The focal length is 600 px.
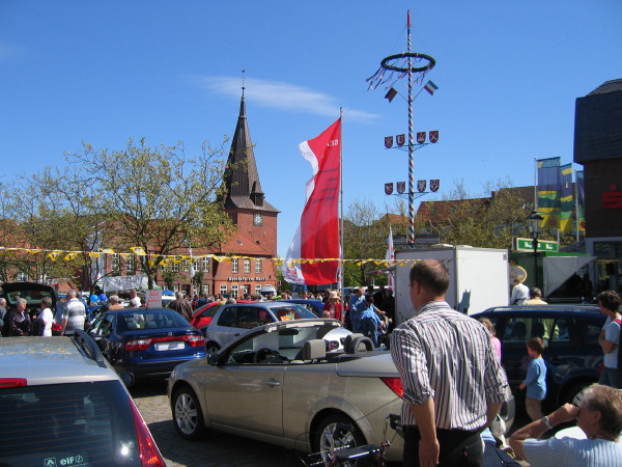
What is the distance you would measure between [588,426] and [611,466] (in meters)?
0.19

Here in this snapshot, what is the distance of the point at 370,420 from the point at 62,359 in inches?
106

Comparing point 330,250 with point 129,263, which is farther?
point 129,263

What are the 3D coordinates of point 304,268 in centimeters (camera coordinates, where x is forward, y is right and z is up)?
(1738, -20, -101)

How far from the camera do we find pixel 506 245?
141ft

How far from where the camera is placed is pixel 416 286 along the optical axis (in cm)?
317

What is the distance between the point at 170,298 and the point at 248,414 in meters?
22.9

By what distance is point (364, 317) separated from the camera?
13.0 meters

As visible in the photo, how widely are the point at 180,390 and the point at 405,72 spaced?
853 inches

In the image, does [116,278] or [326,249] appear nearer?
[326,249]

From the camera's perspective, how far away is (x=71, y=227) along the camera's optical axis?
115 feet

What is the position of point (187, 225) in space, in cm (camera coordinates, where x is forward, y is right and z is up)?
(2944, -612, 38)

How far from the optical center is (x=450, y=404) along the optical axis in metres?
2.97

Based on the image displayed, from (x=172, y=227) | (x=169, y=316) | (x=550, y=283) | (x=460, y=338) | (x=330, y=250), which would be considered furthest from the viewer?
(x=172, y=227)

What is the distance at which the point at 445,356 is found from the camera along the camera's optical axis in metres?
2.99

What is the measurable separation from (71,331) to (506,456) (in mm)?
12509

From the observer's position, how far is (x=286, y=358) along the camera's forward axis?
6859 millimetres

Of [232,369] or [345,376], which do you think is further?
[232,369]

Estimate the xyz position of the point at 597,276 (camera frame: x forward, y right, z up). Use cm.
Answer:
(2942, 1415, -212)

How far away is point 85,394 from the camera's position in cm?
338

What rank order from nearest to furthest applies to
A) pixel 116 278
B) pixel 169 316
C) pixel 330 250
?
pixel 169 316 → pixel 330 250 → pixel 116 278

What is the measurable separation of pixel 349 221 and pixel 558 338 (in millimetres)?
49287

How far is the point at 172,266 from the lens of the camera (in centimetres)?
4441
